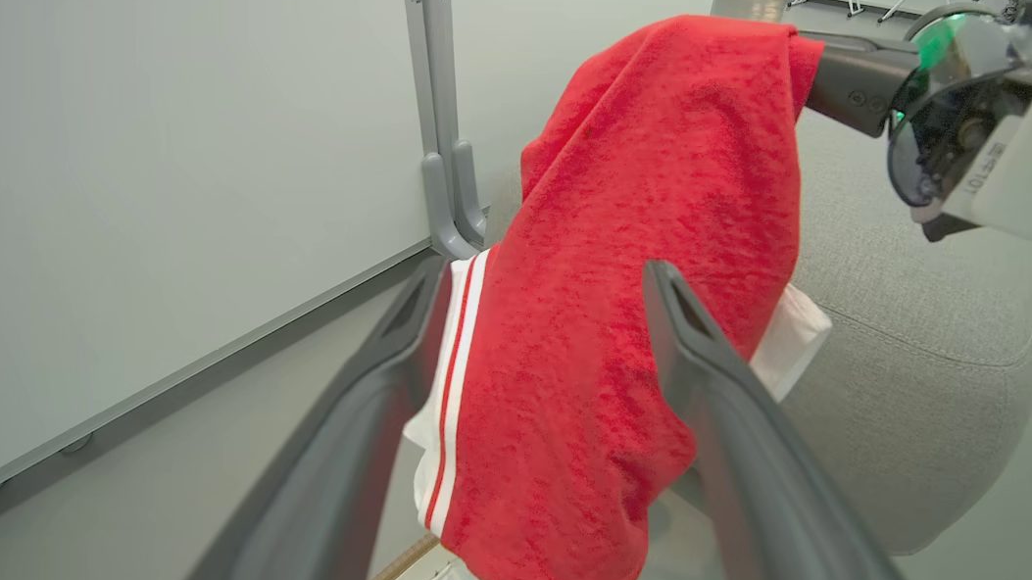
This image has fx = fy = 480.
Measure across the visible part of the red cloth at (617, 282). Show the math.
True size ≈ 26.7 cm
Edge pixels: (470, 569), (751, 23)
Apparent size = √((751 − 470)² + (569 − 23)²) = 614 px
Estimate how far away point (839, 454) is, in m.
0.401
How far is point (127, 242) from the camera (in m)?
0.517
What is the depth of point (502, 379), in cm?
21.9
